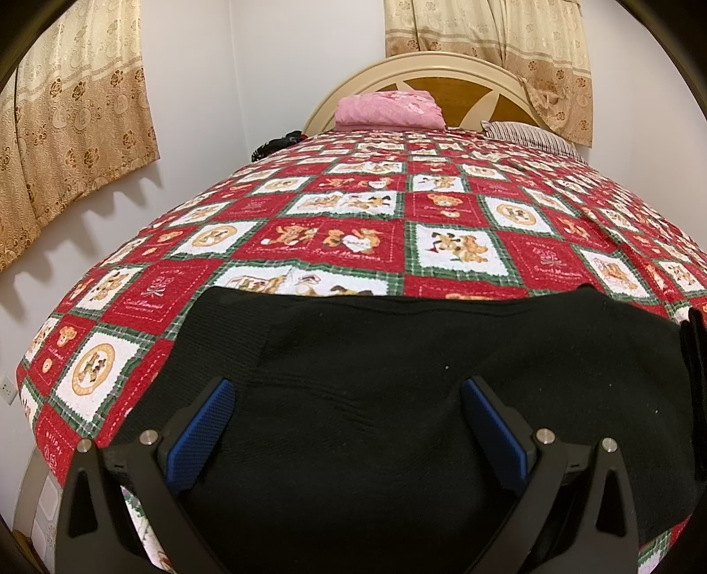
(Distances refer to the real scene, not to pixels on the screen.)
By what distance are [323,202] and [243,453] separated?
0.290 meters

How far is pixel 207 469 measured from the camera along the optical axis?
0.251 feet

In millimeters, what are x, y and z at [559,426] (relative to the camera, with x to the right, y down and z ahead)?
(92, 54, 81)

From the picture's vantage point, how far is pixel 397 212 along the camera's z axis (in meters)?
0.274

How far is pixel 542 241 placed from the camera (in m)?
0.219

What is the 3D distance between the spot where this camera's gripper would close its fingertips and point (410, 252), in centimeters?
11.9

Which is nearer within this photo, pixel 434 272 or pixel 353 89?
pixel 434 272

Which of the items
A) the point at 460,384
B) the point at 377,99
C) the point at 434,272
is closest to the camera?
the point at 460,384

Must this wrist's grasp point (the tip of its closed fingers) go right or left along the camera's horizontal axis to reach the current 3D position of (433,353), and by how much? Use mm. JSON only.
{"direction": "right", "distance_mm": 40}

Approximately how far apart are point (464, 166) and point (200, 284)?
467mm

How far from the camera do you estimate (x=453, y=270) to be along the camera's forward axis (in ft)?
0.617

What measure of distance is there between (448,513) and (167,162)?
58.31 inches

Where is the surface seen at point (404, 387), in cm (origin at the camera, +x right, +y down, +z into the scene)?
(2.4, 3.5, 10.6)

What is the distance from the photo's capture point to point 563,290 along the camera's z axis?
0.532 feet

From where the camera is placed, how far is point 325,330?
12.8 cm

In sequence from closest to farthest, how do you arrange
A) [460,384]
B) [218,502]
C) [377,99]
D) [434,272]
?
[218,502]
[460,384]
[434,272]
[377,99]

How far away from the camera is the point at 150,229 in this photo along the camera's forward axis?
1.141ft

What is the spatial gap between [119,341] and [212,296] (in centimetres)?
10.3

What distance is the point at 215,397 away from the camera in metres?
0.090

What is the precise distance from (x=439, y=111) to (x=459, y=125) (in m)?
0.285

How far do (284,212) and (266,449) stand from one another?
10.54 inches

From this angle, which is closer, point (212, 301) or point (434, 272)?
point (212, 301)

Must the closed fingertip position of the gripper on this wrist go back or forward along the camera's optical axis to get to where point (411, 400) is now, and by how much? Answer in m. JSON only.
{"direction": "back", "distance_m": 0.028}

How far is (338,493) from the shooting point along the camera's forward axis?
0.247 ft

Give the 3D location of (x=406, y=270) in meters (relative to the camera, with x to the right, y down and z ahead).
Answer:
(0.043, -0.023, 0.192)

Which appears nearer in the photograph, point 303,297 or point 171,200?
point 303,297

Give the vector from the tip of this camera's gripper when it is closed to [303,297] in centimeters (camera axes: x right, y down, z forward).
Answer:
(-2.2, -3.7, 1.0)
